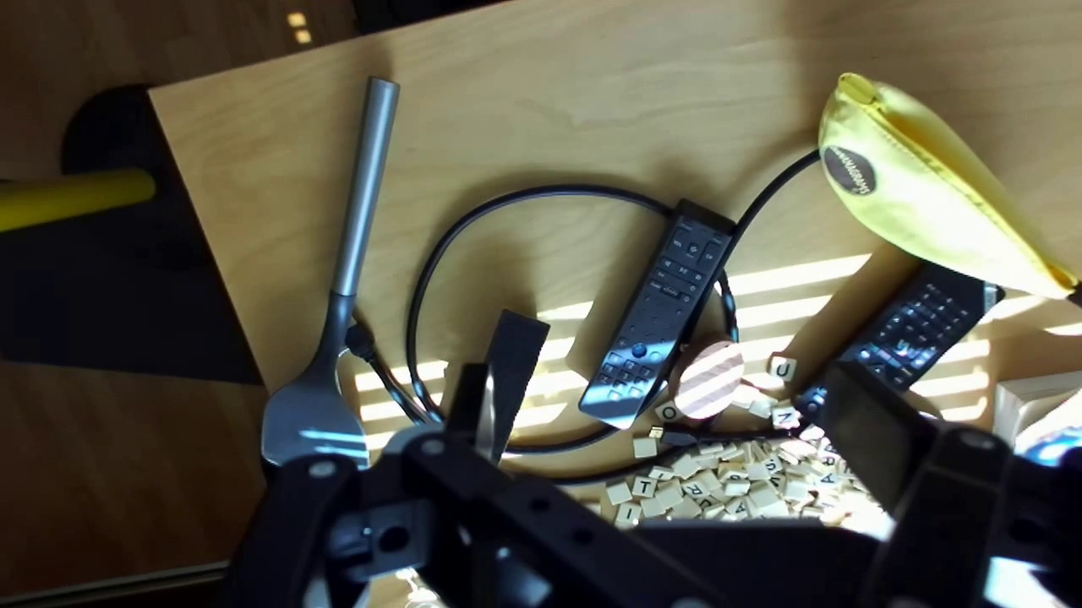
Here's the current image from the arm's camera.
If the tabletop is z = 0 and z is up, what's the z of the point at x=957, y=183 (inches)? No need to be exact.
3 inches
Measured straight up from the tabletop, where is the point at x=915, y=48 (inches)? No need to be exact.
0 inches
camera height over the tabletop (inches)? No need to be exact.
18 inches
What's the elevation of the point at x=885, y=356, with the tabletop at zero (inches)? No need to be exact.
1 inch
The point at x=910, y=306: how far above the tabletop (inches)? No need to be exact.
1 inch
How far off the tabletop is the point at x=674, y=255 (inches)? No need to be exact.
1 inch
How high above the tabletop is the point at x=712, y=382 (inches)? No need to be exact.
1 inch
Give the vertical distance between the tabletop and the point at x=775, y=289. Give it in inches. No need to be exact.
0 inches
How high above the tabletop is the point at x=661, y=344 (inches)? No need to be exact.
1 inch
